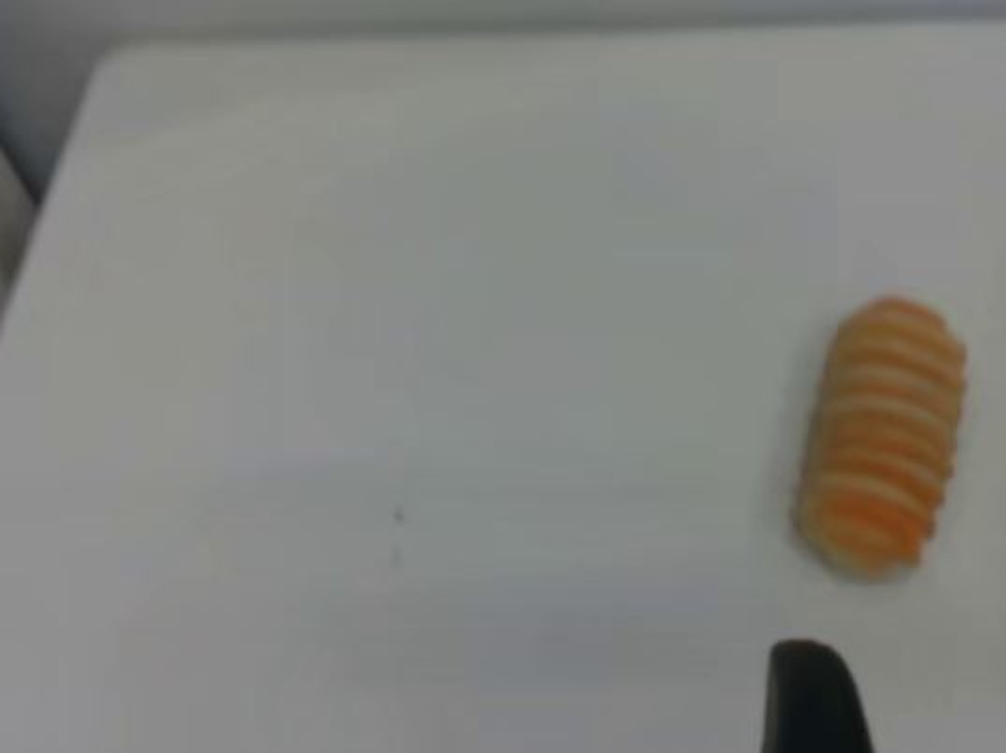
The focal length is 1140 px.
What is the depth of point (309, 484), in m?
0.530
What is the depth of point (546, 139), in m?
0.659
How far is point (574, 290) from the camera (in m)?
0.597
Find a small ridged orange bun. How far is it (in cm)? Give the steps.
Position in the image: (891, 397)
Edges: (814, 422), (955, 453)
Apparent span = sqrt((955 - 814)**2 + (453 - 422)**2) = 144 px
True span ~ 6.2 cm
Distance = focal length * true span / apparent span = 1140 * 6.2 / 144 = 49.1 cm
